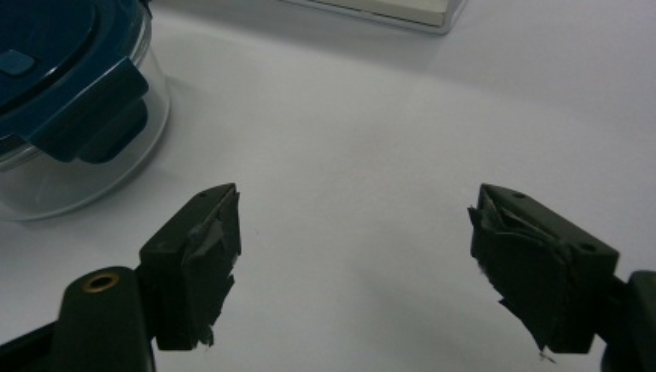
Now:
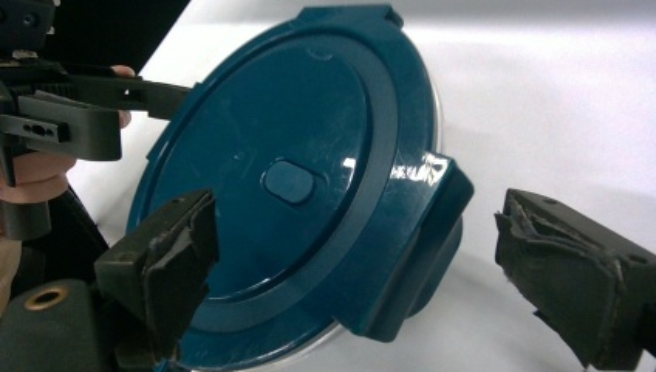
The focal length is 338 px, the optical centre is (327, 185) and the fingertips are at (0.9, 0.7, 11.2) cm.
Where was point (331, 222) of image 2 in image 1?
[35, 87]
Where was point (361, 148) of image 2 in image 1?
[78, 48]
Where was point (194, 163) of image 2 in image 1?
out of view
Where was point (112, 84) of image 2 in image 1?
out of view
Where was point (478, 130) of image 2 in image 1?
[208, 91]
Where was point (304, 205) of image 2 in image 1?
[20, 77]
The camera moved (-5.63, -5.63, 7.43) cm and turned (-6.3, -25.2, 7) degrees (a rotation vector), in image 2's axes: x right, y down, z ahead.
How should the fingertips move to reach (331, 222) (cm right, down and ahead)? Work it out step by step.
Same point in image 1: (35, 87)
Lens distortion: small
Corrected for the turn = (35, 87) rotated by (6.3, 25.2, -7) degrees = (219, 94)
Disparity in y = 94 − 222 = -128 px
Pixels from centre = 94 − 185 = -91 px
Depth = (focal length × move down − pixels from centre × move ahead) ÷ disparity = (338 × (-5.63) − (-91) × 7.43) ÷ (-128) = (-1902.94 − (-676.13)) ÷ (-128) = -1226.81 ÷ (-128) = 9.6 cm
Right of the camera = (x − centre x) × depth ÷ focal length = (331 − 327) × 9.6 ÷ 338 = 0.1 cm
Down from the camera = (y − centre y) × depth ÷ focal length = (222 − 185) × 9.6 ÷ 338 = 1.1 cm
Offset = (right, down, depth) − fingertips = (0.1, 1.1, 9.6) − (0.9, 0.7, 11.2) = (-0.8, 0.4, -1.6) cm
Between the fingers? yes
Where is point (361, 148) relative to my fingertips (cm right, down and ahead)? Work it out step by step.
Same point in image 1: (78, 48)
Lens distortion: small
Corrected for the turn = (78, 48) rotated by (6.3, 25.2, -7) degrees = (241, 53)
Disparity in x = 241 − 361 = -120 px
Pixels from centre = 241 − 327 = -86 px
Depth = (focal length × move right − pixels from centre × move ahead) ÷ disparity = (338 × (-5.63) − (-86) × 7.43) ÷ (-120) = (-1902.94 − (-638.98)) ÷ (-120) = -1263.96 ÷ (-120) = 10.5 cm
Right of the camera = (x − centre x) × depth ÷ focal length = (361 − 327) × 10.5 ÷ 338 = 1.1 cm
Down from the camera = (y − centre y) × depth ÷ focal length = (148 − 185) × 10.5 ÷ 338 = -1.1 cm
Offset = (right, down, depth) − fingertips = (1.1, -1.1, 10.5) − (0.9, 0.7, 11.2) = (0.2, -1.8, -0.7) cm
Between the fingers? no
